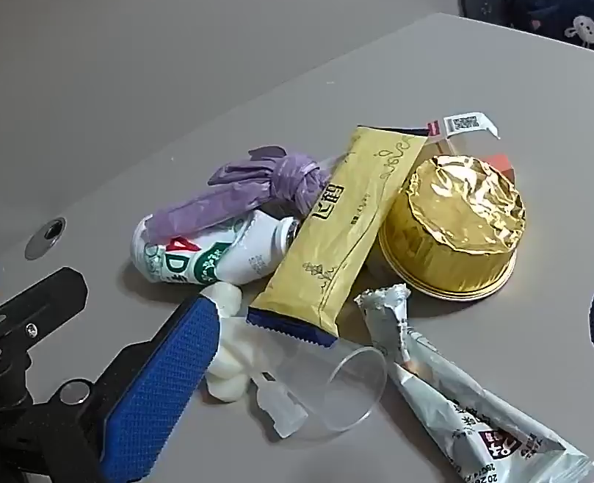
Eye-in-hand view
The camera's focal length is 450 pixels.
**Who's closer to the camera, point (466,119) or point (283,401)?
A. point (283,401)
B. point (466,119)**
A

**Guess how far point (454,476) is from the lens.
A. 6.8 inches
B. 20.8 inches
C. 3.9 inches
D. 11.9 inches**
A

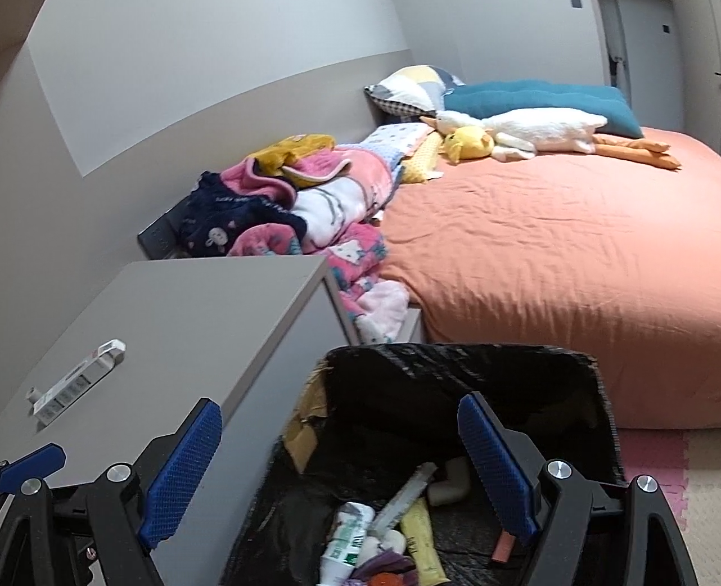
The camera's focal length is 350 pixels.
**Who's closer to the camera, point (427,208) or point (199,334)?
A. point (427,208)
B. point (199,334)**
B

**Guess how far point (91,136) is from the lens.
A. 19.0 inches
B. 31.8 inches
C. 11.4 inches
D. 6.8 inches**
A

